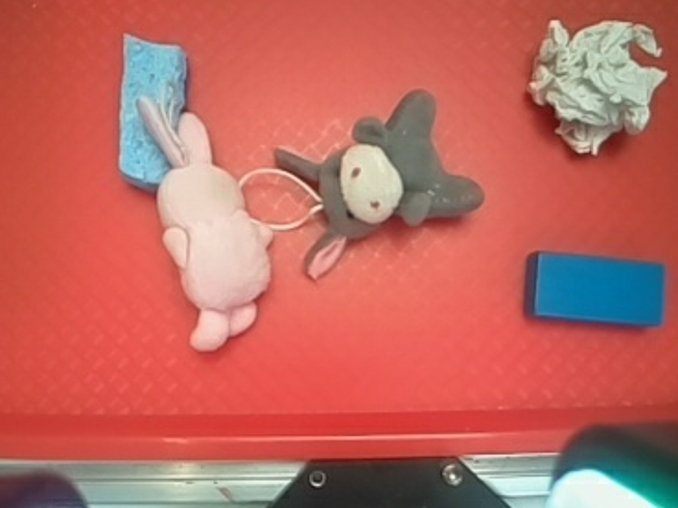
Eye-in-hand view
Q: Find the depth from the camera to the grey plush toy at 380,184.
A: About 254 mm
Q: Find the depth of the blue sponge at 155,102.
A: About 268 mm
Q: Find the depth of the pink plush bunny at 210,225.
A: About 254 mm
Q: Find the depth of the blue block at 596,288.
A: About 279 mm
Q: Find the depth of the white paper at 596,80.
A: About 259 mm
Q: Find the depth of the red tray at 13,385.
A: About 283 mm
